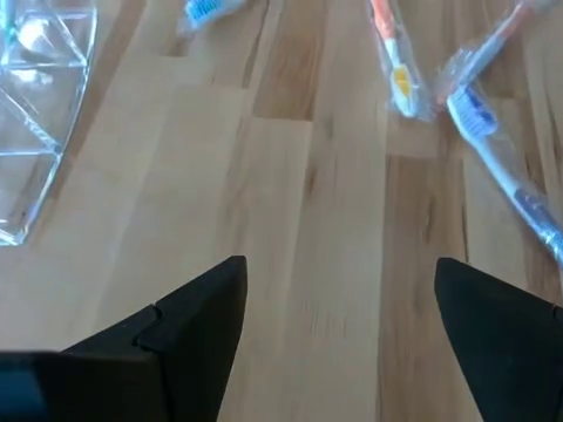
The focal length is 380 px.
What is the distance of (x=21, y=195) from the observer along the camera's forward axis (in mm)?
224

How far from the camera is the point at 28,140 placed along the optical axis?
0.241m

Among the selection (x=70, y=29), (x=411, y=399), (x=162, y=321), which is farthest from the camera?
(x=70, y=29)

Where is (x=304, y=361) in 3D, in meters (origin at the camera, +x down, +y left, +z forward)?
(0.068, -0.011, 0.171)

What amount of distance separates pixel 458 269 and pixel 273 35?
0.735 feet

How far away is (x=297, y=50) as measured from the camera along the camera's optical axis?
0.839ft

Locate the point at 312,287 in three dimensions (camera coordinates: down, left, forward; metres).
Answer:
(0.038, -0.016, 0.186)

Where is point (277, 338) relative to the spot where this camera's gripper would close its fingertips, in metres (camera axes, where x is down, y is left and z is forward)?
(0.039, 0.021, 0.069)

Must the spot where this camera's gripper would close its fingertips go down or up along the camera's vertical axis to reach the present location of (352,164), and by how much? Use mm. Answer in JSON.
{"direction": "up", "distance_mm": 46}

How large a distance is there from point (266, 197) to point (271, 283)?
4.8cm

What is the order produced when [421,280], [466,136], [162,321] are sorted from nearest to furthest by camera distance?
[162,321]
[421,280]
[466,136]

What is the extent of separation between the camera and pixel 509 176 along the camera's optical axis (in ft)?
0.637

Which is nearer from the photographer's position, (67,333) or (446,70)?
(67,333)

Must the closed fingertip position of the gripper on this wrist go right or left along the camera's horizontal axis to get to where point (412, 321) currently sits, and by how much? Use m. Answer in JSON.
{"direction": "right", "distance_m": 0.043}

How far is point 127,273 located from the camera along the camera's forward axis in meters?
0.198

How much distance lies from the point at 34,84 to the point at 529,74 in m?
0.321

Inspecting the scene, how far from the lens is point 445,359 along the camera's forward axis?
0.165 m

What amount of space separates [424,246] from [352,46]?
0.147m

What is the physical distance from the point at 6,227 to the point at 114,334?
0.191 meters

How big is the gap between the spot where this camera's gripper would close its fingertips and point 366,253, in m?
0.086

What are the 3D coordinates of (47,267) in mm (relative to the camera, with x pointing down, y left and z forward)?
(29, 119, 203)

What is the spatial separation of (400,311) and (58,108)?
0.781 feet

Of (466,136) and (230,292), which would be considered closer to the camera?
(230,292)

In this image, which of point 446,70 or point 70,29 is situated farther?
point 70,29

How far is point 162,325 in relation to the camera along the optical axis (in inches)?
2.70

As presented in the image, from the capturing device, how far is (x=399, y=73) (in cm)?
21.9

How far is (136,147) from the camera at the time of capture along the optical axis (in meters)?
0.232
